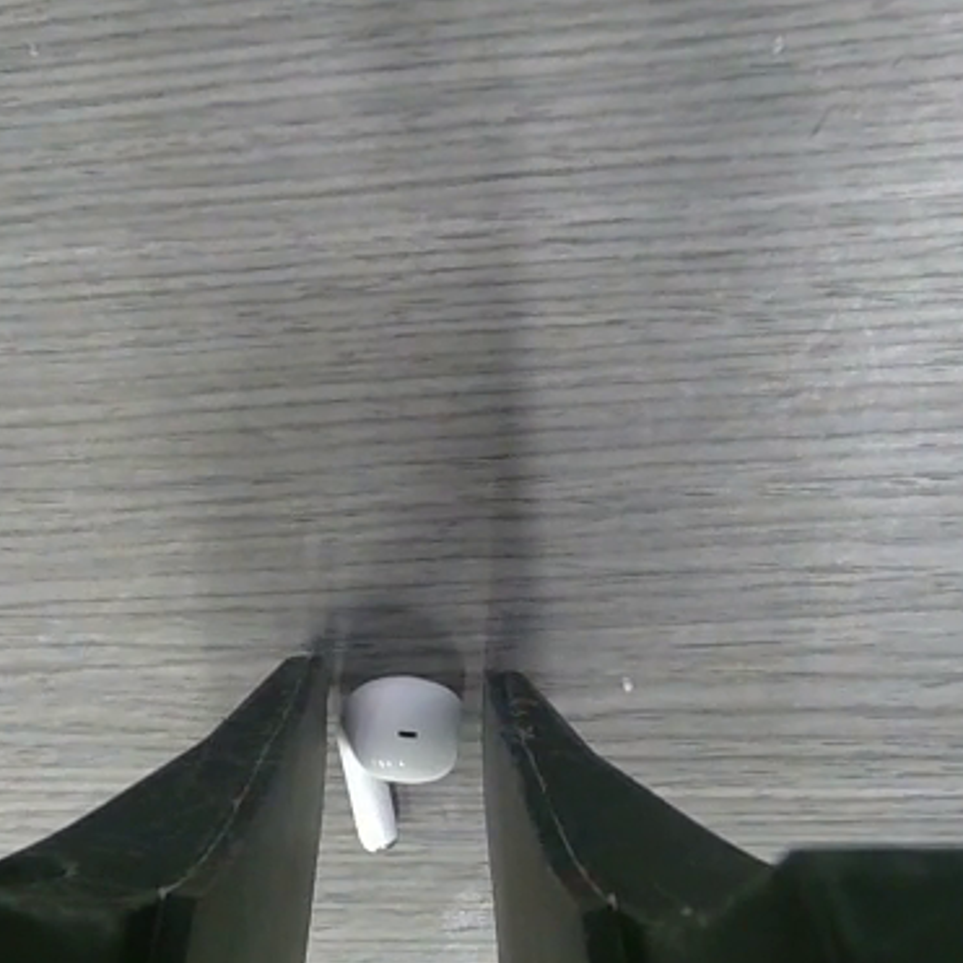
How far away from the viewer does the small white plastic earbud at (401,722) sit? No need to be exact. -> 0.15 meters
